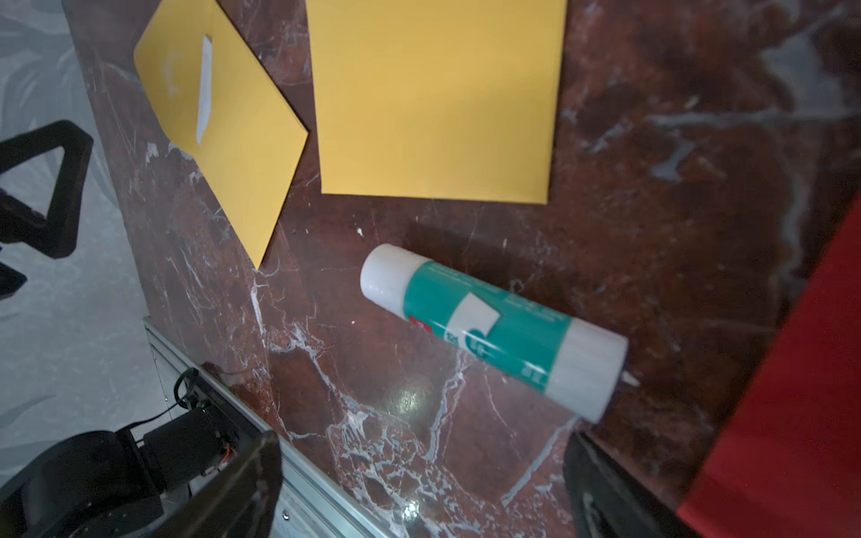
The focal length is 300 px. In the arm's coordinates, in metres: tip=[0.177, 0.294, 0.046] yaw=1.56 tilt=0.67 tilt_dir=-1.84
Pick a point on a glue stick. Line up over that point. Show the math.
Glue stick: pixel (493, 330)
Where the gripper would land: (480, 378)
Error right in the image ≈ 0.014 m
Error up in the image ≈ 0.034 m
Image right, in the arm's axes = (cos(yaw), sin(yaw)) = (cos(1.56), sin(1.56)) = (0.011, 1.000)
Image up, in the arm's axes = (-sin(yaw), cos(yaw)) = (-1.000, 0.011)
Move = error right · image right + error up · image up = 0.014 · (0.011, 1.000) + 0.034 · (-1.000, 0.011) = (-0.034, 0.014) m
New position = tip + move = (0.177, 0.294) + (-0.034, 0.014) = (0.143, 0.308) m
Distance to move = √((-0.034)² + 0.014²) = 0.037 m
Already lined up (within 0.02 m)? 0.037 ≥ 0.02, so no
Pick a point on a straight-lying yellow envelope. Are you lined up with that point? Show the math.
Straight-lying yellow envelope: pixel (432, 93)
Where the gripper would land: (480, 378)
Error right in the image ≈ -0.024 m
Error up in the image ≈ 0.100 m
Image right, in the arm's axes = (cos(yaw), sin(yaw)) = (cos(1.56), sin(1.56)) = (0.011, 1.000)
Image up, in the arm's axes = (-sin(yaw), cos(yaw)) = (-1.000, 0.011)
Move = error right · image right + error up · image up = -0.024 · (0.011, 1.000) + 0.100 · (-1.000, 0.011) = (-0.100, -0.023) m
New position = tip + move = (0.177, 0.294) + (-0.100, -0.023) = (0.077, 0.271) m
Distance to move = √((-0.100)² + (-0.023)²) = 0.103 m
Lined up (within 0.02 m)? 0.103 ≥ 0.02, so no
